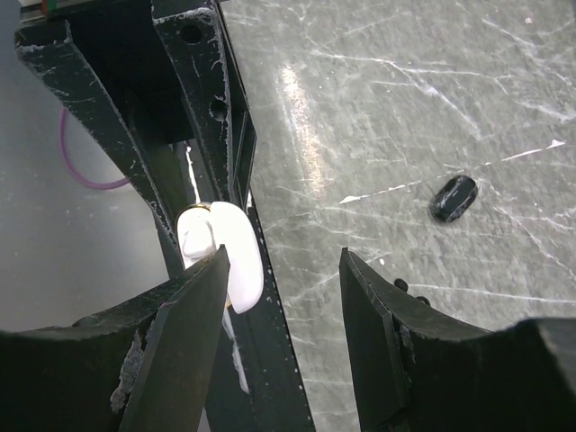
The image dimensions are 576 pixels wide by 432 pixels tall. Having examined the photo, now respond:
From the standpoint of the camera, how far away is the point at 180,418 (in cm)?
9.1

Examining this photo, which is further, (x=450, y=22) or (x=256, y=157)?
(x=450, y=22)

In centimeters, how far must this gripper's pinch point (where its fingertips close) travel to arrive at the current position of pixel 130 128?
8.8

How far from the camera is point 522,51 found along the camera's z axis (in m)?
0.485

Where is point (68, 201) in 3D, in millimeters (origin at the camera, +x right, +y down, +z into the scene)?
(-262, -15, 407)

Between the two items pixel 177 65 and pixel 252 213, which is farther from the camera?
pixel 252 213

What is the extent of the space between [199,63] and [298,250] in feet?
1.034

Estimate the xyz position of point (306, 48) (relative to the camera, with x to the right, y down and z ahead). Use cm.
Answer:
(1.5, -21.4, 45.4)

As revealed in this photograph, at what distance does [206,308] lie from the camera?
11.6 cm

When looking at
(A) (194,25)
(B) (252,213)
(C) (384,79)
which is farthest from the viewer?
(C) (384,79)

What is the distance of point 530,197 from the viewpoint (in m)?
0.470

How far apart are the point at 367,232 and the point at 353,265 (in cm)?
32.9

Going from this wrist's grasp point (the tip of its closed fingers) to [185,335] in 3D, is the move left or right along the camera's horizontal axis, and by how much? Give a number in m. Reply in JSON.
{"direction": "left", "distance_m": 0.024}

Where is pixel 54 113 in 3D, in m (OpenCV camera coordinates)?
(-0.283, -0.118, 0.413)

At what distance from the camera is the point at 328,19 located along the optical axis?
0.460m

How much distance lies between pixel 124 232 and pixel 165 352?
1.215 feet

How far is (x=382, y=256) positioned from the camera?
1.455 ft

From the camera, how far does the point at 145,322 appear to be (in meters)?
0.076

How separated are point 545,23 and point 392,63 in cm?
23.5

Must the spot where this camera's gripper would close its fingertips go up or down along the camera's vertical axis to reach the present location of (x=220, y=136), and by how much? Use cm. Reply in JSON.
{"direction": "up", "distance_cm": 5.4}

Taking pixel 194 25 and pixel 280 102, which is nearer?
pixel 194 25

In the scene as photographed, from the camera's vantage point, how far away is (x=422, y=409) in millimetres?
60

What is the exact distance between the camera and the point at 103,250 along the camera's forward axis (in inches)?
16.02

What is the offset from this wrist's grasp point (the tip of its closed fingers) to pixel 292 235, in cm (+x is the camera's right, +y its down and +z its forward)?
(0.2, 0.7, 28.5)

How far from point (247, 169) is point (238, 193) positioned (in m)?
0.026

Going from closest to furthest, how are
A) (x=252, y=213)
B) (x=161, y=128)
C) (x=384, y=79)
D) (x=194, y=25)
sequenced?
1. (x=194, y=25)
2. (x=161, y=128)
3. (x=252, y=213)
4. (x=384, y=79)

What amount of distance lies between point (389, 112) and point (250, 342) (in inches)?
13.19
